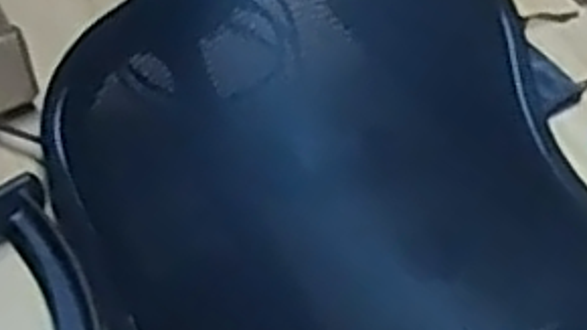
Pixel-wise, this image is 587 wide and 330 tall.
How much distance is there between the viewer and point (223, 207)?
2.706 ft

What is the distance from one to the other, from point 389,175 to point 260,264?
0.374ft

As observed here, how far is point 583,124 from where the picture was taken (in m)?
0.92

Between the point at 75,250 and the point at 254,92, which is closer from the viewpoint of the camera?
the point at 75,250

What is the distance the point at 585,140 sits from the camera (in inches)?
35.69

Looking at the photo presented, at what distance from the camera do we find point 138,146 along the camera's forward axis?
0.86 meters

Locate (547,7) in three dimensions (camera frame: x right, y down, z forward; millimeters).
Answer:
(222, -137, 1005)

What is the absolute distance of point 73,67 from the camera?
874mm

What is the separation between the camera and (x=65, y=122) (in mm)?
870

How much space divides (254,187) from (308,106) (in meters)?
0.12

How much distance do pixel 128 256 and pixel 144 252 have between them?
0.46 inches

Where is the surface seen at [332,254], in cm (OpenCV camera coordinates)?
(2.7, 6.2, 79.4)

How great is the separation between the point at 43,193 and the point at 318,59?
0.24 m

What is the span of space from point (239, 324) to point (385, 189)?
0.14m

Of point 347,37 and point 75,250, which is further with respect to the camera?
point 347,37

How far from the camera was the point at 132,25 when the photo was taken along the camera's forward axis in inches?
34.41

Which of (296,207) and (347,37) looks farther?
(347,37)

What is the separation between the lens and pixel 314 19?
930mm

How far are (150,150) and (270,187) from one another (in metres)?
0.10

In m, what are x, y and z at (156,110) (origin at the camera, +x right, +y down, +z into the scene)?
(-0.102, -0.041, 0.870)

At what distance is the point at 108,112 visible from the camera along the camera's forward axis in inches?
34.43
